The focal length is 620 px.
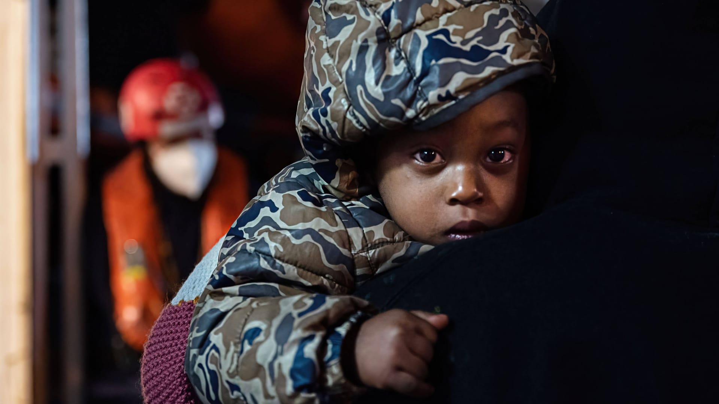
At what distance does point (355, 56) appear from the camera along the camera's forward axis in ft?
2.14

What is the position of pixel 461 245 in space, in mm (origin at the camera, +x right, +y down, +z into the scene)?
(93, 39, 561)

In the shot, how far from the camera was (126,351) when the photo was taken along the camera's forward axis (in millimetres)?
2547

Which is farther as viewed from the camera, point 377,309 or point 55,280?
point 55,280

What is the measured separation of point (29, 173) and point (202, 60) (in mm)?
843

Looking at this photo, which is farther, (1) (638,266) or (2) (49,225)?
(2) (49,225)

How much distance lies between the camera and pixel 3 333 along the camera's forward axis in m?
2.48

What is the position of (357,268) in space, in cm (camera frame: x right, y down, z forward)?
(0, 8, 69)

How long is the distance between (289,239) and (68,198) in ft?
7.22

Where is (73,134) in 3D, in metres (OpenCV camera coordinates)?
(-1.19, -0.28, 2.56)

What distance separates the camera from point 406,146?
2.37 ft

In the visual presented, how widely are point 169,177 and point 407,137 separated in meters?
2.04

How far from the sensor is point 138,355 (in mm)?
2545

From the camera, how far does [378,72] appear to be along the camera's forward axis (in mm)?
639

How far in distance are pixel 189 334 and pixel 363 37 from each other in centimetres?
36

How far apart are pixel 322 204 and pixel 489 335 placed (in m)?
0.31

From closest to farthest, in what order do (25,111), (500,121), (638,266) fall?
(638,266) < (500,121) < (25,111)

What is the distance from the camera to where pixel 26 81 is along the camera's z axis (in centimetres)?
250

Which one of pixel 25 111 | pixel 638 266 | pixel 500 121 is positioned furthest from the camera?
pixel 25 111

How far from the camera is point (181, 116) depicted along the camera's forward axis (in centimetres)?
255

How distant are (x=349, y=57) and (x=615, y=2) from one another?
281 mm

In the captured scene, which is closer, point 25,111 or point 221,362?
point 221,362

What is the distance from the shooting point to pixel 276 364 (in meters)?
0.55
